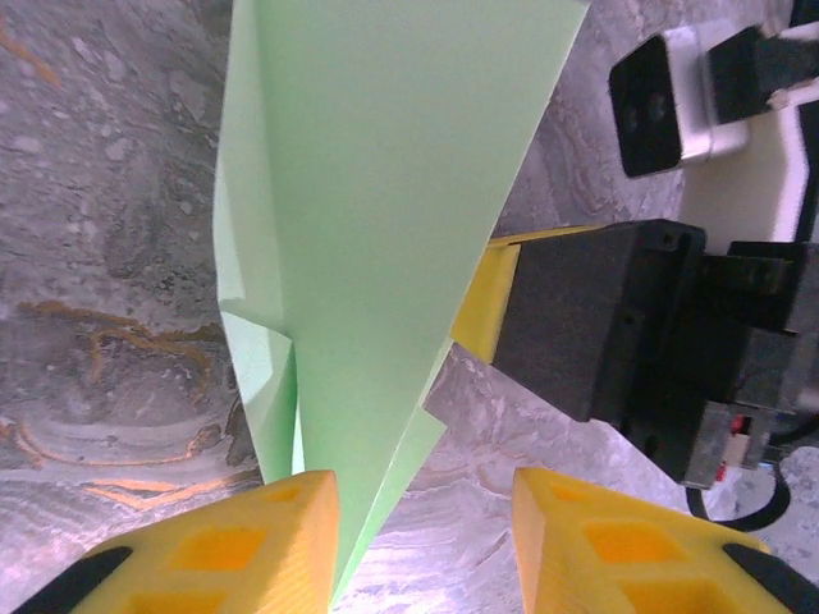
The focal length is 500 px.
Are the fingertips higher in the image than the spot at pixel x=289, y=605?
Yes.

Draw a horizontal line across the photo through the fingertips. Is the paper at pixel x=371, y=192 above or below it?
Above.

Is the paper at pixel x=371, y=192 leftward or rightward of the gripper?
Left.

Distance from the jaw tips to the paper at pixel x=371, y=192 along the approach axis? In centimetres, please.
4 cm.

